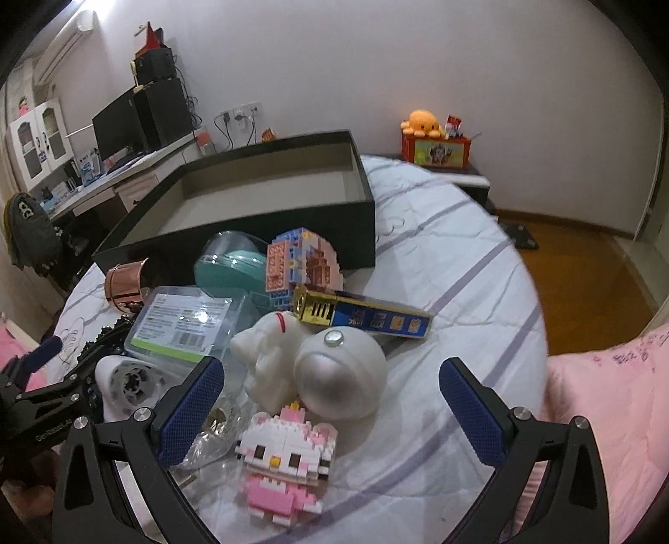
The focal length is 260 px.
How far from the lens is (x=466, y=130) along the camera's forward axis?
3.577ft

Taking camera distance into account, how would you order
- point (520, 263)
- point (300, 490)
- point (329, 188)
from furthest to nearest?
point (329, 188)
point (520, 263)
point (300, 490)

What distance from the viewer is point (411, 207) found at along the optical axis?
0.251 metres

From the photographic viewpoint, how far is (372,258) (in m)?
0.190

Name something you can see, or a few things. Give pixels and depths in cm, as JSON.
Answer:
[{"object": "silver-white dome", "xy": [338, 376], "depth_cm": 9.9}]

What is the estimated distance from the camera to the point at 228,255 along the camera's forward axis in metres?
0.158

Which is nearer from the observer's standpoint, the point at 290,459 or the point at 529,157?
the point at 290,459

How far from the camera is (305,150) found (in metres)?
0.335

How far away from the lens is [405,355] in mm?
141

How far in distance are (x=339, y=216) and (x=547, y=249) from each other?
5.651ft

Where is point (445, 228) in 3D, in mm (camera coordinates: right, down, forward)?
(108, -54, 220)

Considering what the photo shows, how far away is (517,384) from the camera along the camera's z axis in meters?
0.114

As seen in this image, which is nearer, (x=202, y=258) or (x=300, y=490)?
(x=300, y=490)

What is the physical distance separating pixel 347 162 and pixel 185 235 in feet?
0.840

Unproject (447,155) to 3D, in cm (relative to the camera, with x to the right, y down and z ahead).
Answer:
(56.5, -63.1, 103.3)

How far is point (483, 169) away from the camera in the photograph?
1235mm

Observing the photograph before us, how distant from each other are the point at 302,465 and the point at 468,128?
158.2cm
